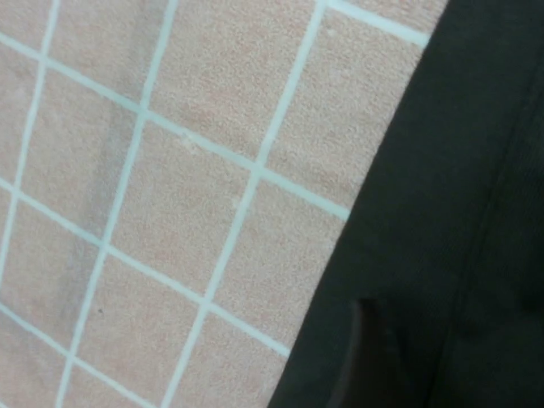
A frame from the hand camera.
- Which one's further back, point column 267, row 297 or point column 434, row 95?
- point column 267, row 297
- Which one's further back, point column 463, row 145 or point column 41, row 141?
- point column 41, row 141
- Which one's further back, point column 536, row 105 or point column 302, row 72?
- point column 302, row 72
